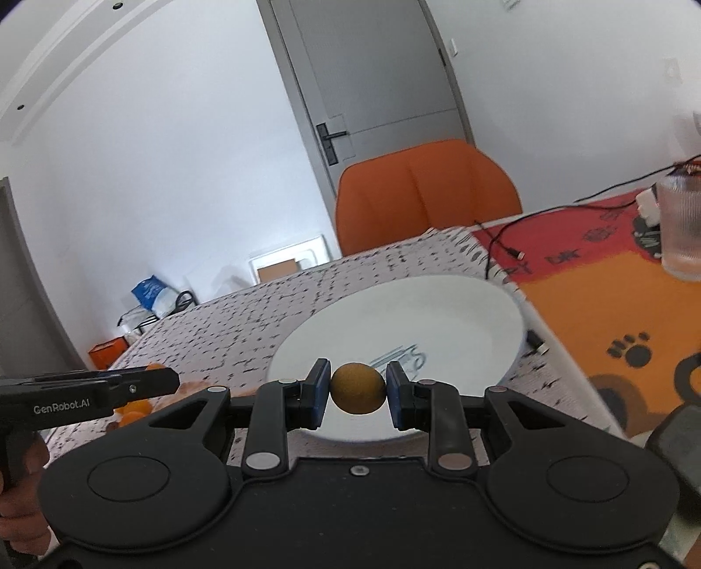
the spot at pixel (206, 162) distance from viewpoint: 1.6 m.
estimated depth of the spot at pixel (97, 153): 1.5 m.
the spot at pixel (196, 184) z-depth: 1.7 m.
the spot at pixel (175, 268) z distance from camera: 1.9 m.
the spot at pixel (132, 501) → the spot at pixel (107, 335) length: 2.9 m.
the spot at pixel (107, 335) camera range: 2.1 m.
